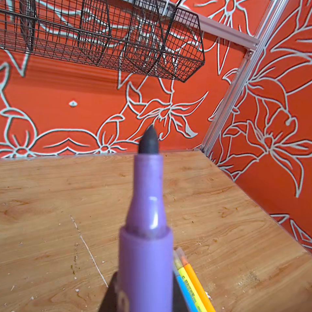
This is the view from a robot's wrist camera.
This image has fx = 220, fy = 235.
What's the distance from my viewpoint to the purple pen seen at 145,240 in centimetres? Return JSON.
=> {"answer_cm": 5.5}
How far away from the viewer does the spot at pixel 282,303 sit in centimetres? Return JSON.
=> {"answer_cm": 46.2}
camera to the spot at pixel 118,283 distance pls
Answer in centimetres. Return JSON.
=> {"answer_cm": 5.9}
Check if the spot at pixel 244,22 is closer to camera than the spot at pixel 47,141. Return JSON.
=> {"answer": false}
